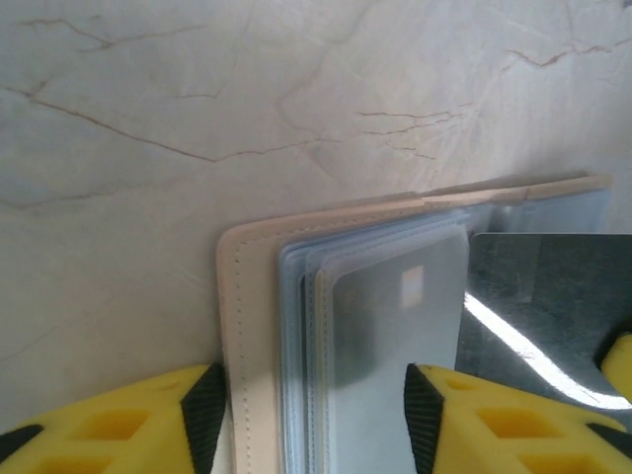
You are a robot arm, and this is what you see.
1. Is it the case that the surface at <564, 408> lies farther from the camera than the surface at <566, 48>? Answer yes or no.
No
2. Is it the case that the surface at <121, 156> lies farther from the camera than the surface at <255, 304>? Answer yes or no.
No
3. Is it the case that the surface at <466, 40> lies farther from the camera than the surface at <33, 124>? Answer yes or no.
Yes
4. Find the distance between the surface at <177, 254> and the camera.
7.8 cm
5. How far apart, point to point, are the surface at <33, 124> and the surface at <566, 48>?
14.5 cm
